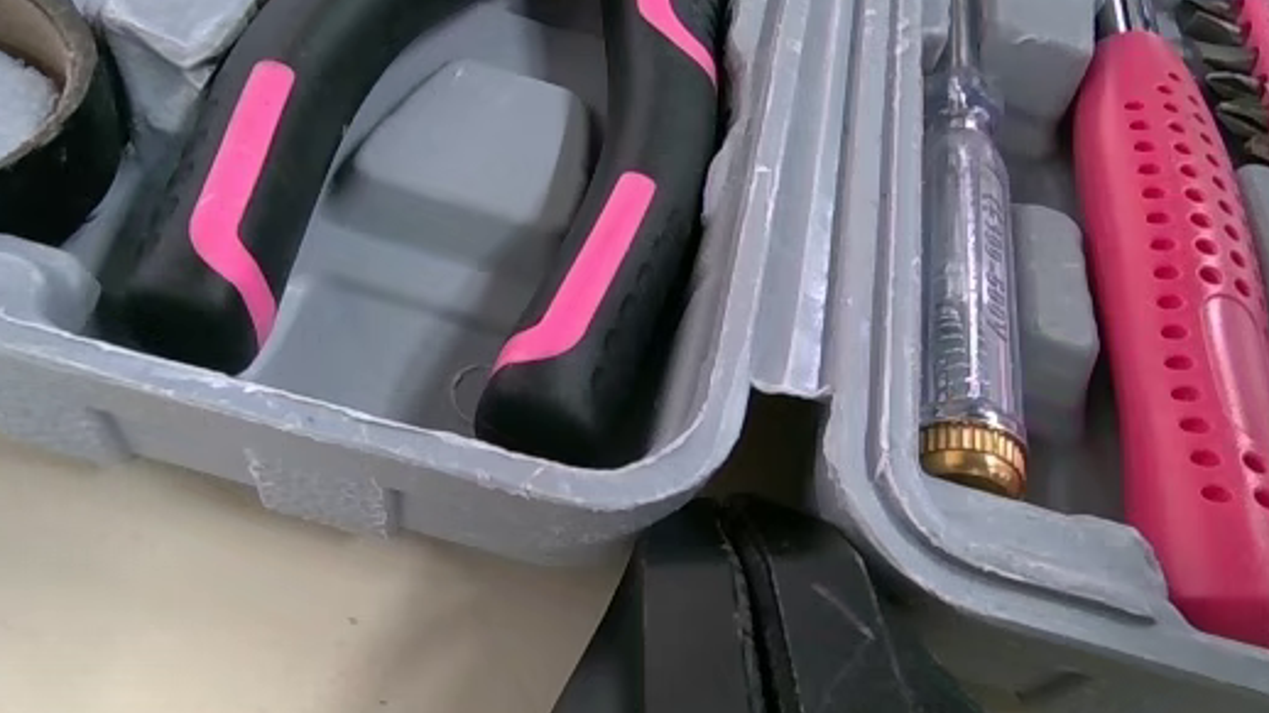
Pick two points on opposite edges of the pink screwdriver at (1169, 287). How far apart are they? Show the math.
True span ≈ 2.1 cm
Edges: (1095, 310), (1257, 262)
Span in pixels = sqrt((1257 - 1095)^2 + (310 - 262)^2) = 169 px
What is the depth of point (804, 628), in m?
0.072
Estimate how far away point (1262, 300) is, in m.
0.115
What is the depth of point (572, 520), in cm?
7.9
